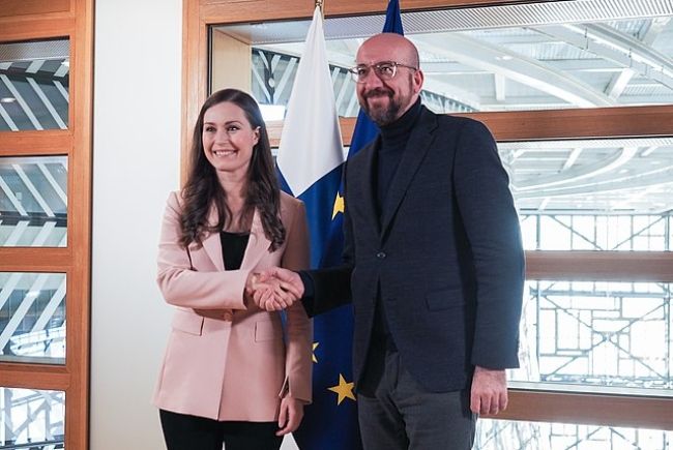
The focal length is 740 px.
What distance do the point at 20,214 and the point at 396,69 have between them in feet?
7.20

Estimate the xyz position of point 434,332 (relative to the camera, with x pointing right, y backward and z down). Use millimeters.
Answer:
(218, -1651, 240)

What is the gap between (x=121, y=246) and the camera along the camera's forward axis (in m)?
3.03

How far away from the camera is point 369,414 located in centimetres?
179

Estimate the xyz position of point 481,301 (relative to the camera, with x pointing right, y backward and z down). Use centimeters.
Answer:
(31, -160, 17)

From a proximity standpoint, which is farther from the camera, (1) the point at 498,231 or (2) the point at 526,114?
(2) the point at 526,114

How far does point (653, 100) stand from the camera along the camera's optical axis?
262 cm

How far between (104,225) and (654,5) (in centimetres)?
226

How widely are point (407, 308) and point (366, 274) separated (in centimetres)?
15

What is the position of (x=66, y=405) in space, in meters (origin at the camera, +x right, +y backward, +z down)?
(-1.13, -3.10, 0.75)

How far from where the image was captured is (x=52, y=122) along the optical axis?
326 cm

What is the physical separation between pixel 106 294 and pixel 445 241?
184cm

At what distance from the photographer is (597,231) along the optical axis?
2725 millimetres

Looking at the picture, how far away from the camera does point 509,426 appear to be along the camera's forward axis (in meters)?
2.78

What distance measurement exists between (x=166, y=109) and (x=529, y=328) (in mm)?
1681

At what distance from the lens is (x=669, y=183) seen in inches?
106

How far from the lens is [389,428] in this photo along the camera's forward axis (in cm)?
177

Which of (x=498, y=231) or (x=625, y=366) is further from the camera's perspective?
(x=625, y=366)

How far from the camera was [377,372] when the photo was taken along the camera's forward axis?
176cm

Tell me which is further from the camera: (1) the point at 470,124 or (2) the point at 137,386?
(2) the point at 137,386

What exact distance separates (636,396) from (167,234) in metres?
1.75
